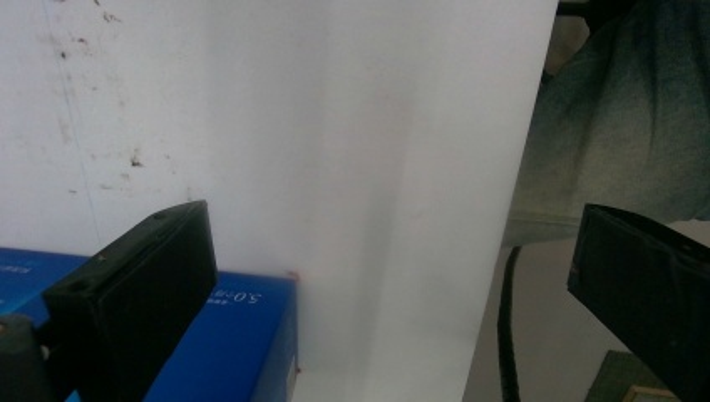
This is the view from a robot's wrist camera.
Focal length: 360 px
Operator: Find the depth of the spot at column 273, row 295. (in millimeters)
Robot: 252
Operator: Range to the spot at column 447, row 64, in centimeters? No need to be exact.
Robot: 21
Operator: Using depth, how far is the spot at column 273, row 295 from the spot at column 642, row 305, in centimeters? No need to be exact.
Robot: 22
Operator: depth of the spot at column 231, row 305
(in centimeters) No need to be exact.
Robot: 24
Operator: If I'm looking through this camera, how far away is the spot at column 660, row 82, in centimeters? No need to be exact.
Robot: 33
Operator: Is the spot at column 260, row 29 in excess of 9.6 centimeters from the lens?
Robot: Yep
